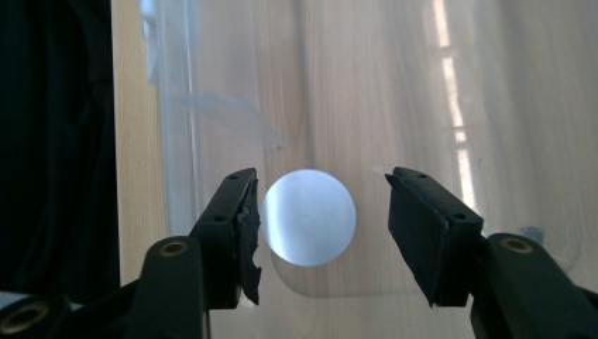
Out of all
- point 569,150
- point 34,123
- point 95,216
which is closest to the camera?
point 569,150

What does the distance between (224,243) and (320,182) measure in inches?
2.49

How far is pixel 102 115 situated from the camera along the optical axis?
234mm

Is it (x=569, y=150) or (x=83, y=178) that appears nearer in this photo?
(x=569, y=150)

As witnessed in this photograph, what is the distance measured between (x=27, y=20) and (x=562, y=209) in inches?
14.29

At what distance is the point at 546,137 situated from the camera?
172 mm

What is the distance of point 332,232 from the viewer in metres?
0.125

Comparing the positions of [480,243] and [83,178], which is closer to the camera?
[480,243]

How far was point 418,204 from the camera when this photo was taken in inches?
3.15

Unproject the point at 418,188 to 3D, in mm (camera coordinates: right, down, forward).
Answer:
(33, 5, 84)

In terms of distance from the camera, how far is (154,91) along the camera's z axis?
20.3 cm

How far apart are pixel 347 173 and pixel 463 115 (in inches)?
2.95

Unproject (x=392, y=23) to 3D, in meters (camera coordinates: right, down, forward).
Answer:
(0.058, -0.089, 0.186)

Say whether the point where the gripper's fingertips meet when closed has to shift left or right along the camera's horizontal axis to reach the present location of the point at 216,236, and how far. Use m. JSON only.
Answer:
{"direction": "left", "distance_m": 0.028}

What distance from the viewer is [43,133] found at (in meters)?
0.212

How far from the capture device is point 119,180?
20.0cm

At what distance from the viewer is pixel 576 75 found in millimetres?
172

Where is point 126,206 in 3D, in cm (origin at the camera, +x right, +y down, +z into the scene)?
(-11.2, 2.4, 19.8)

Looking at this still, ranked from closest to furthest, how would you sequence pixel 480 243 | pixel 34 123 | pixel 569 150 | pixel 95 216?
pixel 480 243 → pixel 569 150 → pixel 34 123 → pixel 95 216

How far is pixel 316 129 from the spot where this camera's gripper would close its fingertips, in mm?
81

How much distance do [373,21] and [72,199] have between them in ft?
0.787

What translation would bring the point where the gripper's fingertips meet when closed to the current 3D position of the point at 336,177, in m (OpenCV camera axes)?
(0.014, -0.002, 0.071)

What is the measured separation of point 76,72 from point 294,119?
17.4 centimetres

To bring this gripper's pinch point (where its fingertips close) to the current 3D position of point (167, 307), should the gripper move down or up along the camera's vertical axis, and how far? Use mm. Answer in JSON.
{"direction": "down", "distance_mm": 17}

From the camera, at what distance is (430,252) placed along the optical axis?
0.243 ft

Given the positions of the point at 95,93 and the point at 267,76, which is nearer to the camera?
the point at 267,76
